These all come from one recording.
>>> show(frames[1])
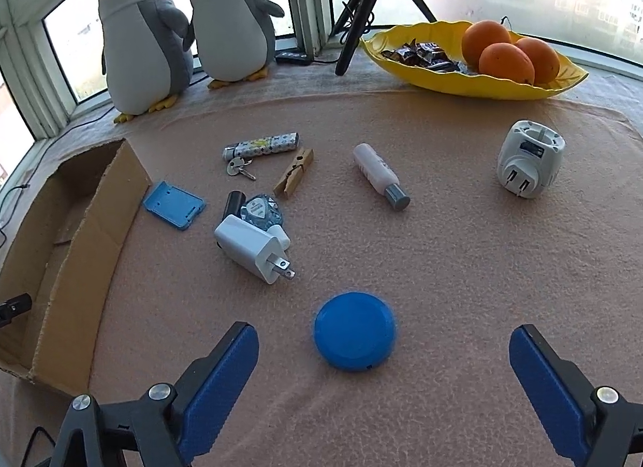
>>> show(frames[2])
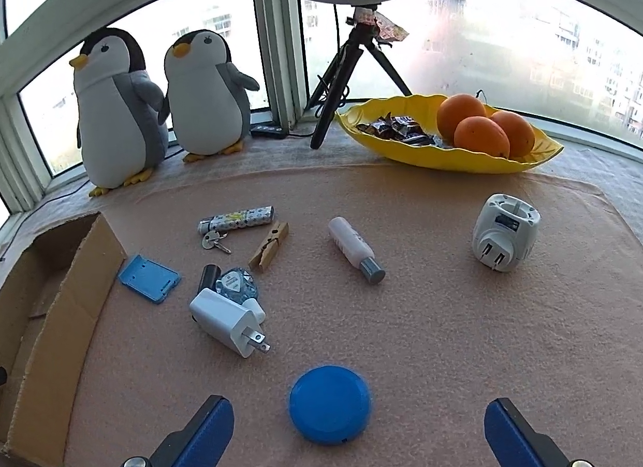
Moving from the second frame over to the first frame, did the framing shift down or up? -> down
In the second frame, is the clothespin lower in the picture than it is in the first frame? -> yes
